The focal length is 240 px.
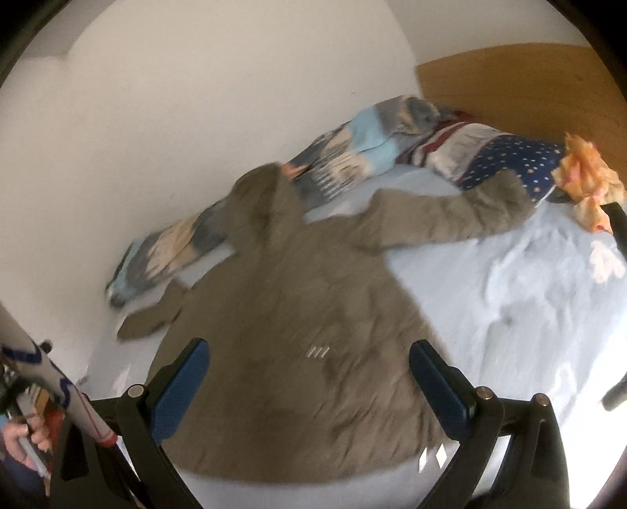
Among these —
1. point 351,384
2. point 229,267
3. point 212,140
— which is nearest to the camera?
point 351,384

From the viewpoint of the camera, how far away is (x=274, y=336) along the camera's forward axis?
1.212 feet

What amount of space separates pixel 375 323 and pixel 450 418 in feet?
0.813

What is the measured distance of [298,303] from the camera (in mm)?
409

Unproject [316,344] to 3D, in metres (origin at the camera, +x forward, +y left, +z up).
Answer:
(0.324, -0.011, -0.105)

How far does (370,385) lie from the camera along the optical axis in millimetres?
243

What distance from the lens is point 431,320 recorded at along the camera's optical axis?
12.00 inches

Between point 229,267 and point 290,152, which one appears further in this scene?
point 290,152

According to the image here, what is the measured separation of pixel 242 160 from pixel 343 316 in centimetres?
115.8

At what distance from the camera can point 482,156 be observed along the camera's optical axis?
48.6 centimetres

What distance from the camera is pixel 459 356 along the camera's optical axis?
0.245 meters

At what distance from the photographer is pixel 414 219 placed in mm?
448

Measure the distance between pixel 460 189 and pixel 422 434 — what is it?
2.031 ft

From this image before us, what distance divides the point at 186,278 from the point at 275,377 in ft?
2.263

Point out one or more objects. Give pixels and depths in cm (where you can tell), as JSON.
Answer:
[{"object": "wooden headboard", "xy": [521, 82]}, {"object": "patchwork blanket", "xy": [353, 157], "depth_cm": 76.9}, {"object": "star-printed navy pillow", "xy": [521, 165]}, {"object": "orange cloth", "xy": [584, 176]}]

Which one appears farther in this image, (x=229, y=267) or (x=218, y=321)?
(x=229, y=267)

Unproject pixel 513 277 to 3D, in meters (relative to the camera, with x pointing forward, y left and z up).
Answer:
(0.280, -0.326, -0.012)

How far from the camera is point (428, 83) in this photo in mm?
871
